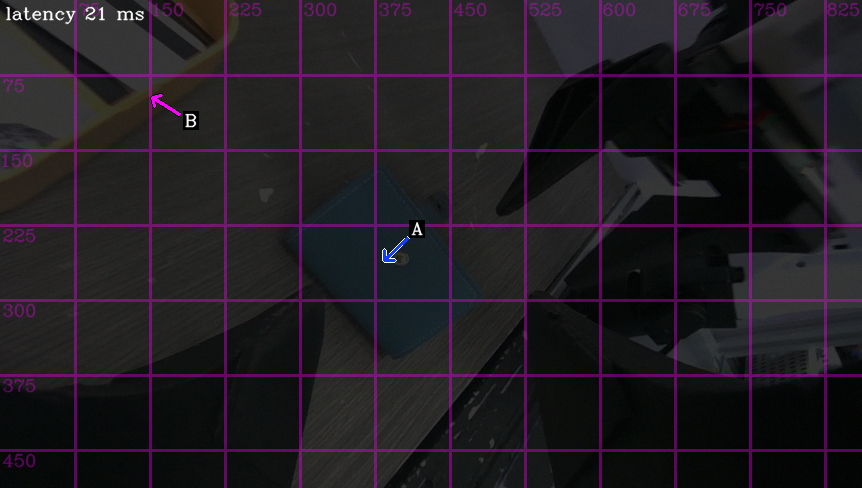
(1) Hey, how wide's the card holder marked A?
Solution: about 10.2 cm
